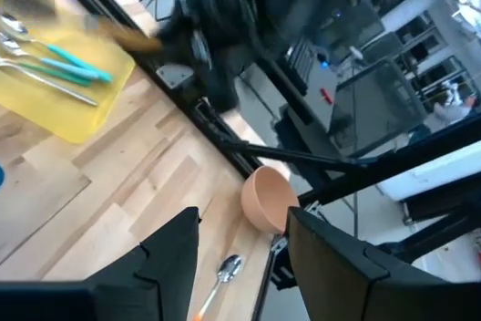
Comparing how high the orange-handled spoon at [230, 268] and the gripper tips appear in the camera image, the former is lower.
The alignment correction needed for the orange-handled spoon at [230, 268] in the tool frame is 1.1 cm to the right and 29.6 cm down.
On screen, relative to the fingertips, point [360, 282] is lower.
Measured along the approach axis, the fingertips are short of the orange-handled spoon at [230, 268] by 33.9 cm.
